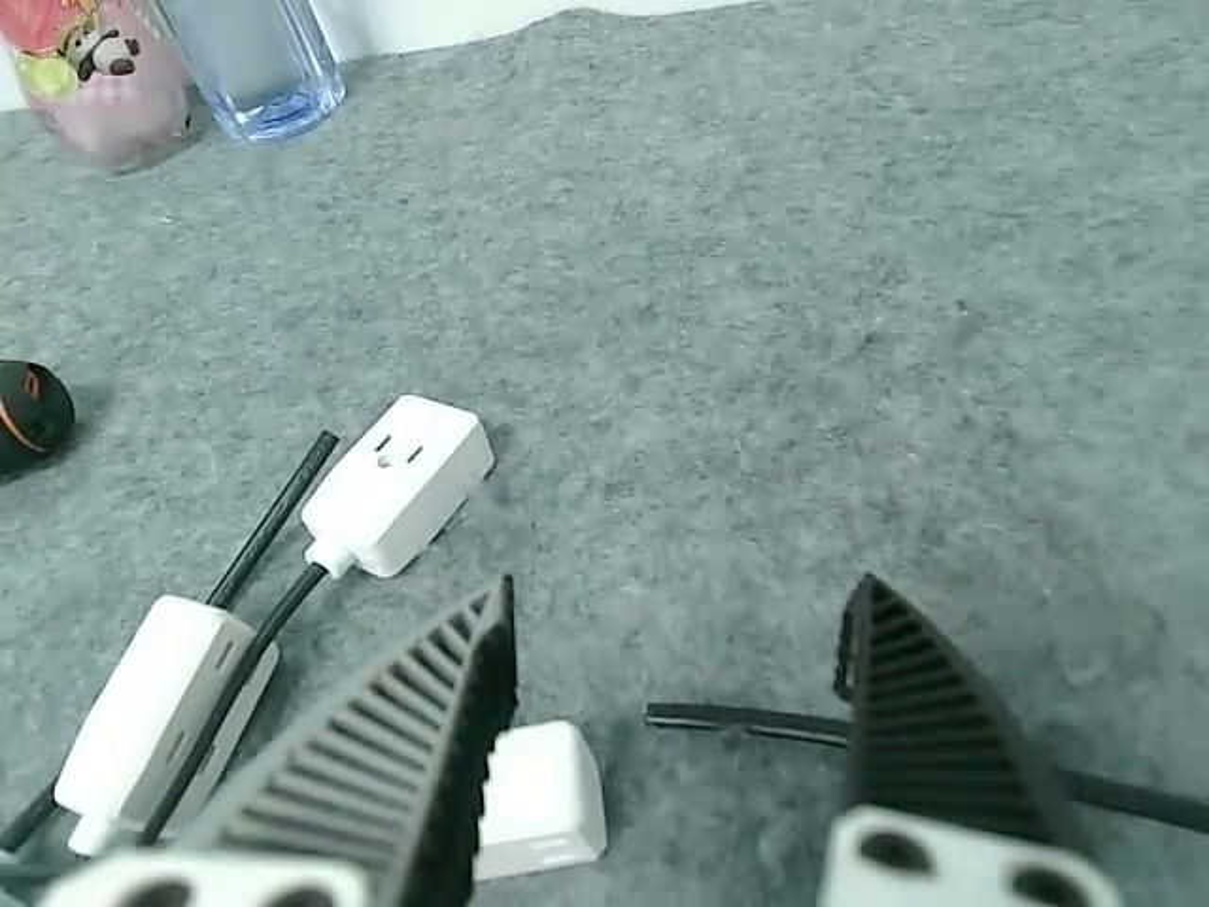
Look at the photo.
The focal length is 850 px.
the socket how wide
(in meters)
0.033 m.
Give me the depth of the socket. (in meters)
0.220 m.
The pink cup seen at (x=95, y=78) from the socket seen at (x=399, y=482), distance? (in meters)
0.260 m.
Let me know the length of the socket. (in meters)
0.055 m.
